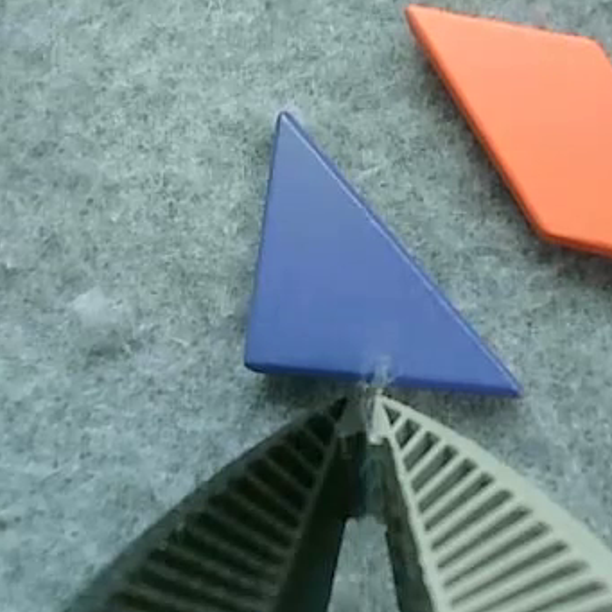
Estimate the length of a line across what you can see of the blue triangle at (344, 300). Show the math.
Physical span ≈ 3.1 cm
Edges: (263, 370), (405, 249)
Apparent span = √((405 - 263)² + (370 - 249)²) = 187 px
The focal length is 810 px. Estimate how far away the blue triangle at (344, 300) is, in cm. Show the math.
Distance from the camera = focal length × physical span / apparent span = 810 × 3.1 / 187 = 13.4 cm
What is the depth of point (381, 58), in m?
0.150
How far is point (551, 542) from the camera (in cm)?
9.1
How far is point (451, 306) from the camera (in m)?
0.133
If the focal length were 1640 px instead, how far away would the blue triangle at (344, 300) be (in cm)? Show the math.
Distance from the camera = focal length × physical span / apparent span = 1640 × 3.1 / 187 = 27.2 cm
